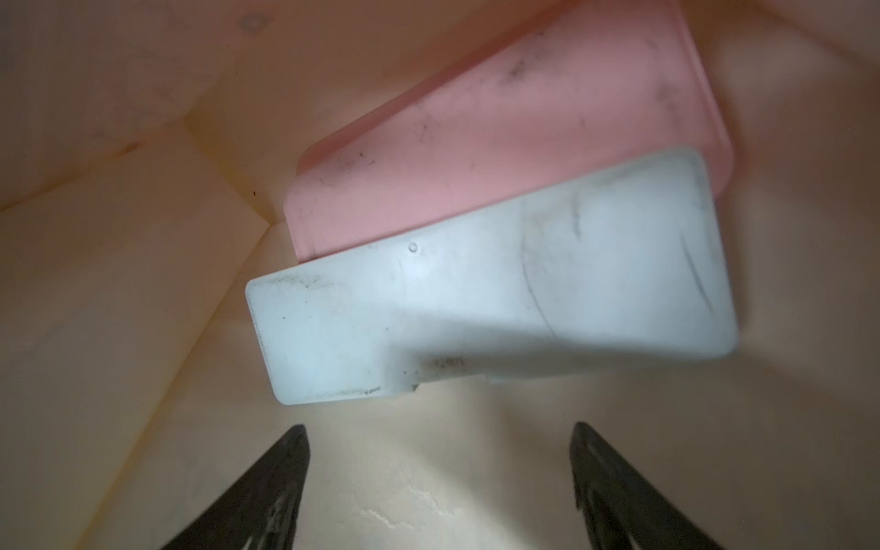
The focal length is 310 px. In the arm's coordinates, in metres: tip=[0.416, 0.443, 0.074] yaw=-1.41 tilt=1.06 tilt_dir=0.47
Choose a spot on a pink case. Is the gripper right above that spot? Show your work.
Pink case: at (594, 94)
Where the gripper would land: (493, 449)
Offset right in the image: about 0.071 m
Offset up in the image: about 0.120 m
Image right, in the arm's axes = (cos(yaw), sin(yaw)) = (cos(-1.41), sin(-1.41)) = (0.160, -0.987)
Image up, in the arm's axes = (-sin(yaw), cos(yaw)) = (0.987, 0.160)
Move = offset right * image right + offset up * image up = 0.071 * (0.160, -0.987) + 0.120 * (0.987, 0.160) = (0.130, -0.051) m
Goal = tip + move = (0.416, 0.443) + (0.130, -0.051) = (0.546, 0.392) m
Distance to move = sqrt(0.130^2 + (-0.051)^2) = 0.140 m
Lined up (within 0.02 m)? 0.140 >= 0.02, so no
